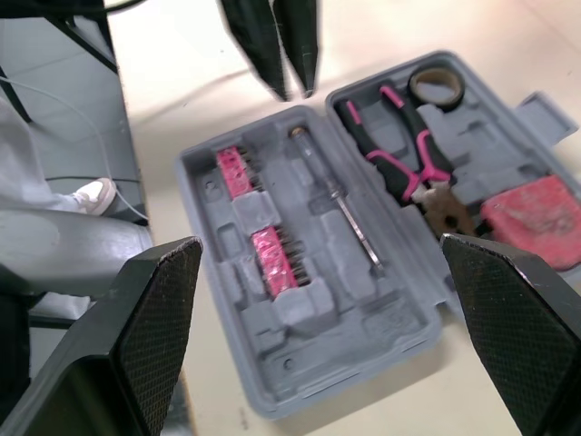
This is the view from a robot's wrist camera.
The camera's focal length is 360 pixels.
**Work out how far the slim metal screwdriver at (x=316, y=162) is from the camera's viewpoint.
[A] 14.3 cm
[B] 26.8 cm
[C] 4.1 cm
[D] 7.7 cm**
[B] 26.8 cm

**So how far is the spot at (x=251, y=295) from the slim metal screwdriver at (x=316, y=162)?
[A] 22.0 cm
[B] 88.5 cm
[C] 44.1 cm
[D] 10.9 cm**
[D] 10.9 cm

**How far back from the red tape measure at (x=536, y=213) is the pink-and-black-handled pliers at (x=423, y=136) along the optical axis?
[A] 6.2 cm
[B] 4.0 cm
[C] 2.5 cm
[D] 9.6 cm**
[B] 4.0 cm

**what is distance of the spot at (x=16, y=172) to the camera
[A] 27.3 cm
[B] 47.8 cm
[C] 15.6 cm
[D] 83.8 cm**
[D] 83.8 cm

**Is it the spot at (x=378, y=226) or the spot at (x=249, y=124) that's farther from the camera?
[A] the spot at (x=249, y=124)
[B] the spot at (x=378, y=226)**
[A] the spot at (x=249, y=124)

